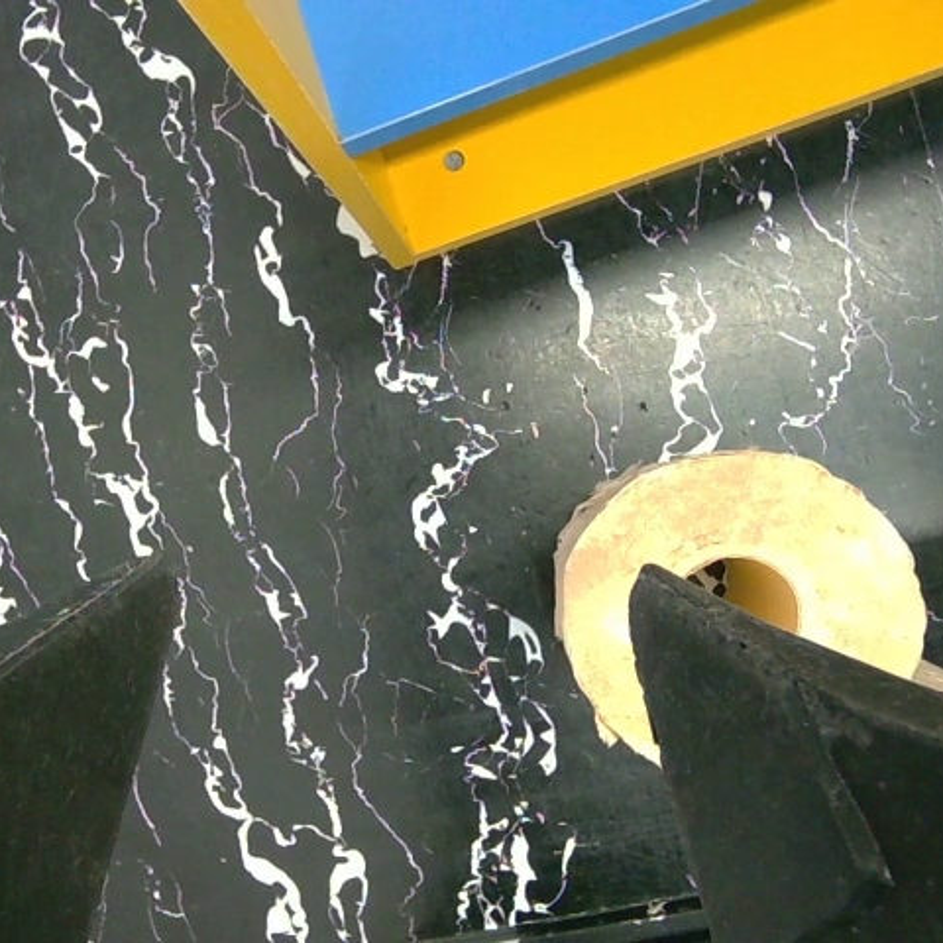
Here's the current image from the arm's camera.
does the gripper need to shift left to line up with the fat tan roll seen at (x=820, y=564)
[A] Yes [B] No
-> [B]
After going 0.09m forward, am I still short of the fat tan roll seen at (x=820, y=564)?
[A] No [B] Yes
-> [A]
